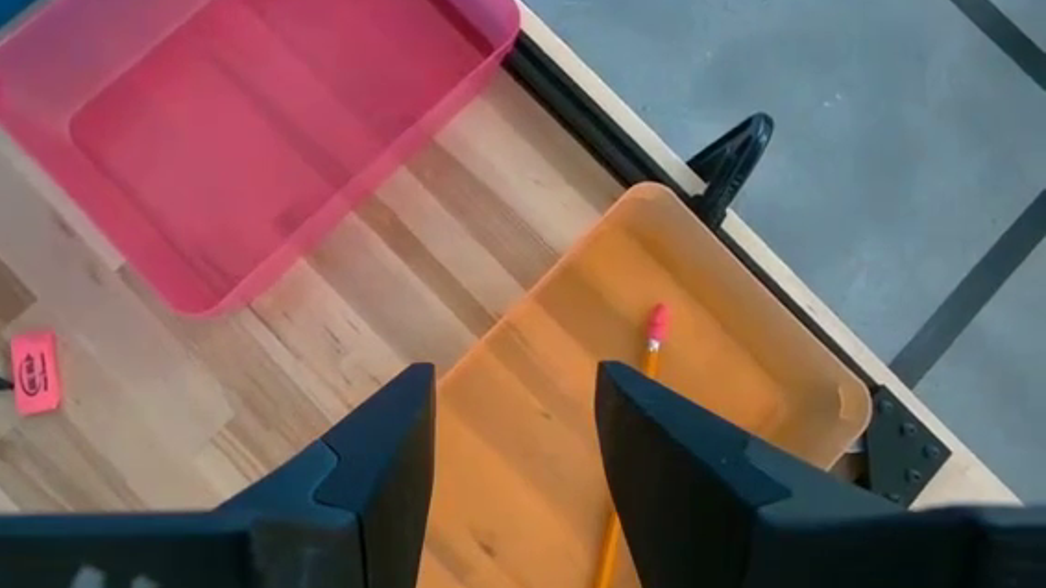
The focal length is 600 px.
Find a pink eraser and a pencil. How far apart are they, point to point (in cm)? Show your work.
Pink eraser: pixel (34, 346), depth ≈ 35.8 cm
Pencil: pixel (658, 318), depth ≈ 38.7 cm
Offset across the image ≈ 38.5 cm
Depth offset = 38.7 - 35.8 = 2.9 cm
Total distance = sqrt(offset across the image^2 + depth offset^2) = sqrt(38.5^2 + 2.9^2) = 38.6 cm
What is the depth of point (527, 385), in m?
0.384
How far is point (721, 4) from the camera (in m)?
1.358
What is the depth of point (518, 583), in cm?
37.0
